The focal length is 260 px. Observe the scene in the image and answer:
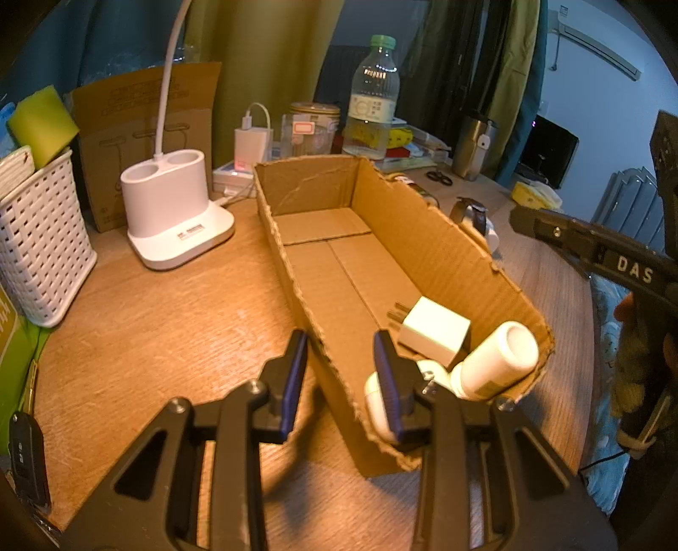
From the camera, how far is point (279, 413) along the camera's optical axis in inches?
2.77

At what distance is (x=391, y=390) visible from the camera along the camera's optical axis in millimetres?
80

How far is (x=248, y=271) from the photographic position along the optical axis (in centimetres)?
20.9

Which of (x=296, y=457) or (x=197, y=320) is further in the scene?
(x=197, y=320)

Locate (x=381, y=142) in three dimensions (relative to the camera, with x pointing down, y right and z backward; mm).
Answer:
(-182, 62, -323)

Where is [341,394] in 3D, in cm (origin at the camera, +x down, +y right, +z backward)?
(4.5, 0.2, -9.0)

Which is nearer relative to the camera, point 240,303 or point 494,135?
point 240,303

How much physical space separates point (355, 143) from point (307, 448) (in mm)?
344

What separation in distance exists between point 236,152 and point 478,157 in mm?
496

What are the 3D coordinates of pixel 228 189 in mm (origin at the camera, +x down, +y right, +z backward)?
(-108, -138, -299)

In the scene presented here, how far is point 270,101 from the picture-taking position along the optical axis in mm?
353

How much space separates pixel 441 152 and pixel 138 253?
658 millimetres

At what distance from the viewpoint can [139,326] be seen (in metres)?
0.147

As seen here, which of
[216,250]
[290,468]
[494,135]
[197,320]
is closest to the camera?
[290,468]

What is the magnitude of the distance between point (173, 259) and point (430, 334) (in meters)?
0.207

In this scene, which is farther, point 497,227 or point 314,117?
point 497,227

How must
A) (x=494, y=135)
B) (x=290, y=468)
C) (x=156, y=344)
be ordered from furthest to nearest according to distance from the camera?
(x=494, y=135), (x=156, y=344), (x=290, y=468)

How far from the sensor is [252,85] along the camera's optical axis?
1.017ft

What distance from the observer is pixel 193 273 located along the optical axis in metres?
0.196

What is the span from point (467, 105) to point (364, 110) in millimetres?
1000

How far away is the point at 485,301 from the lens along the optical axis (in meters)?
0.158

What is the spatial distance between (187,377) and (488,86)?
4.593ft

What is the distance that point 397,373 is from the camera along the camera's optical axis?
8.6cm
